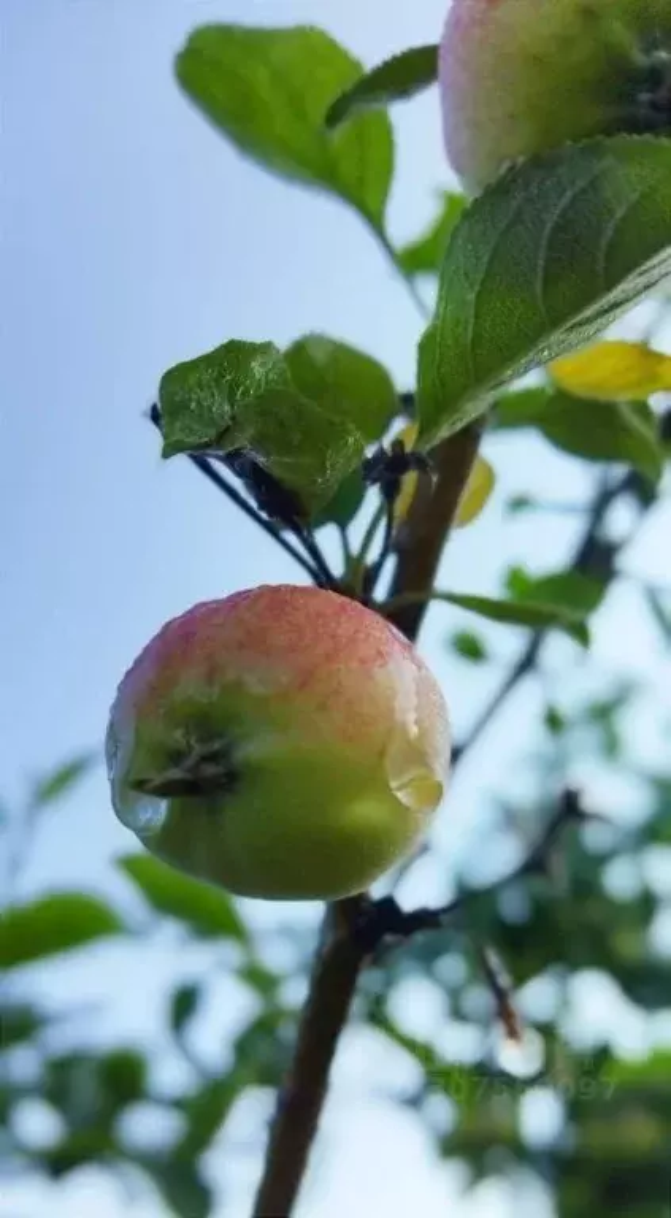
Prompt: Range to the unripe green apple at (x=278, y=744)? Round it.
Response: Estimated at 29 cm.

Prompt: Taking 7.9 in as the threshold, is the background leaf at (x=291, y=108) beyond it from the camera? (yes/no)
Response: yes

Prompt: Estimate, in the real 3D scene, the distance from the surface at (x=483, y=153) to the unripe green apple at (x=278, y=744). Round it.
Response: Somewhere around 10 cm.

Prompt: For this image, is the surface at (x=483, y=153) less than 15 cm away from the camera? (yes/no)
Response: no

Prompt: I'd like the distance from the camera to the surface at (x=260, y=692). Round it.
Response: I'd estimate 29 cm.

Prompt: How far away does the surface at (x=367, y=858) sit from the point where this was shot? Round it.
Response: Roughly 29 cm from the viewpoint.

